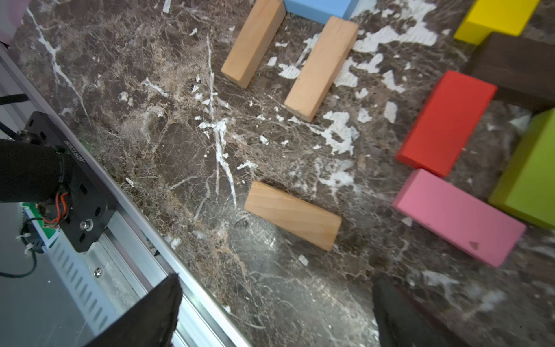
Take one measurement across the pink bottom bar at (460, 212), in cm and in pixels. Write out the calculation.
Actual size ~ 3.0 cm
Opposite edges: (446, 240), (470, 195)
Apparent size = sqrt((470 - 446)**2 + (240 - 195)**2) = 51 px
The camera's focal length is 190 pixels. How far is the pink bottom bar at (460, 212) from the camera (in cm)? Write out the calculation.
Distance from the camera = focal length * actual size / apparent size = 190 * 3.0 / 51 = 11.2 cm
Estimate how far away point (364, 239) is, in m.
0.148
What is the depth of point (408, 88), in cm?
14.8
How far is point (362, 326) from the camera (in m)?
0.144
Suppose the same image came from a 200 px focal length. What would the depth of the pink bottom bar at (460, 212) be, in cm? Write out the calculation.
Distance from the camera = focal length * actual size / apparent size = 200 * 3.0 / 51 = 11.8 cm
